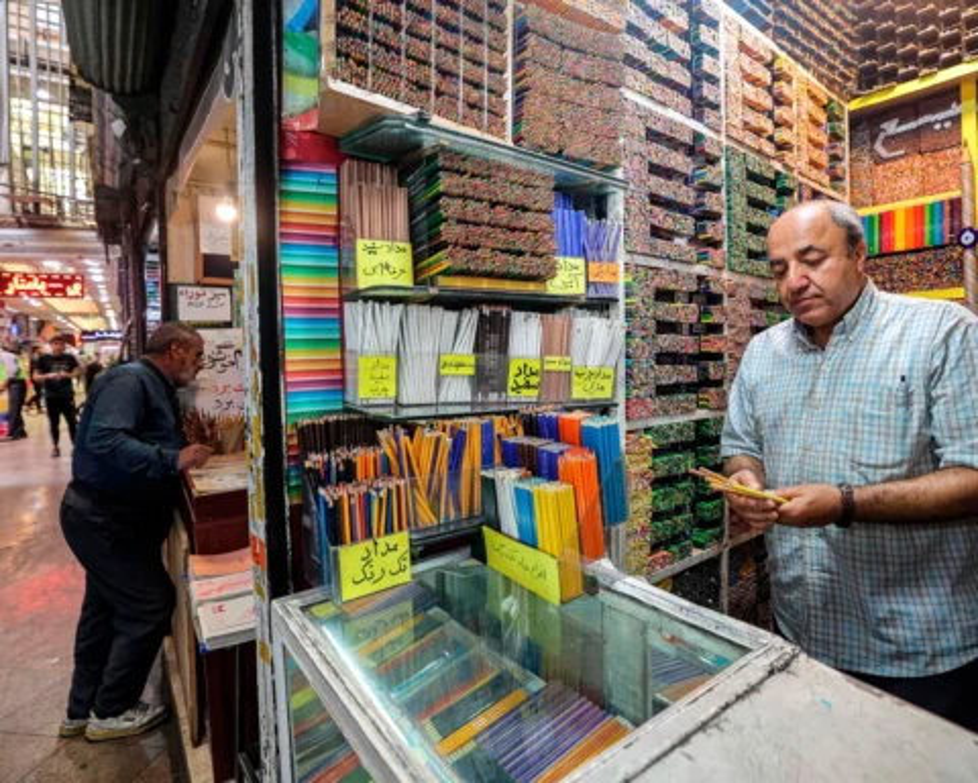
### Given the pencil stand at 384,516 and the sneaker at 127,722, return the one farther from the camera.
Farther: the sneaker

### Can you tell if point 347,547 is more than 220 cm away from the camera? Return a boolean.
False

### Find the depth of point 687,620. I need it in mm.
Approximately 1165 mm.

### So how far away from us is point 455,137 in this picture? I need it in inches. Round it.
Roughly 57 in from the viewpoint.

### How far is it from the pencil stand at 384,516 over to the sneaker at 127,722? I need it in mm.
About 1667 mm apart.

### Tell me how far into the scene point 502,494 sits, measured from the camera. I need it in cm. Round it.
The depth is 136 cm.

